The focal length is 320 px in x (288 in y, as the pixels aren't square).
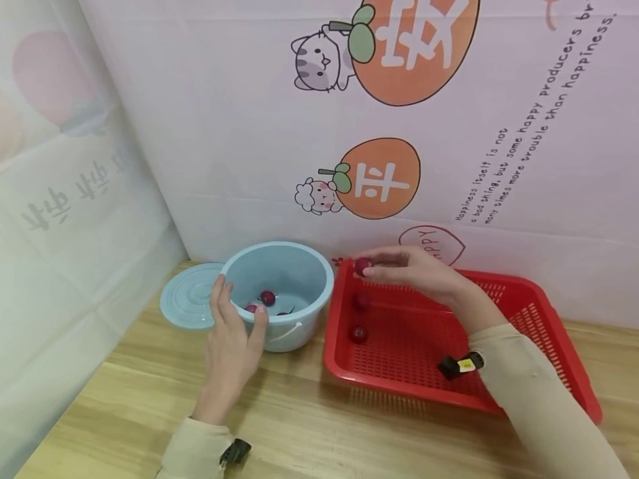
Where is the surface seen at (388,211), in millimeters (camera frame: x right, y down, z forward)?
(113, -52, 545)

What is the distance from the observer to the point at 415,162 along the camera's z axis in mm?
471

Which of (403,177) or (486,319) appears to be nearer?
(486,319)

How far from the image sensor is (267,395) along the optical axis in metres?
0.52

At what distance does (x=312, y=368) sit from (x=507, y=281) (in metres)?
0.39

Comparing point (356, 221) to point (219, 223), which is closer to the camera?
point (356, 221)

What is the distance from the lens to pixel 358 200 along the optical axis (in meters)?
0.54

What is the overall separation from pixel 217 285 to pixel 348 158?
11.77 inches

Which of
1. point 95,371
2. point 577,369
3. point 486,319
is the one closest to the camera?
point 486,319

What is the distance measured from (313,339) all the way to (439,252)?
0.29 metres

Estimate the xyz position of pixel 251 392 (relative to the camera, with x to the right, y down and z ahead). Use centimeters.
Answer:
(-11.5, 28.8, 52.5)

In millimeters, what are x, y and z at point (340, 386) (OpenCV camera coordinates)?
(34, 276, 540)

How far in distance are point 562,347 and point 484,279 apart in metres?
0.15

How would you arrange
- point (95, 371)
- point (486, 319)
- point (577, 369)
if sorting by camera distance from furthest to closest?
point (95, 371)
point (577, 369)
point (486, 319)

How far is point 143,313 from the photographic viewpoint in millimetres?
636

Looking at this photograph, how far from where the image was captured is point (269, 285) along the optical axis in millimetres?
659

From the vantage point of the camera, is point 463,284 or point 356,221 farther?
point 356,221

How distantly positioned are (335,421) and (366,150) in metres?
0.46

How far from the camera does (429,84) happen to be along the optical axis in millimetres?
394

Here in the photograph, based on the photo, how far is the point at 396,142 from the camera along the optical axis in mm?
455

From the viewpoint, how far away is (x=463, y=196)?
1.664ft

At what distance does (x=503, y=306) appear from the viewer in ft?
2.06

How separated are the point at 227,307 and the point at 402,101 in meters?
0.40
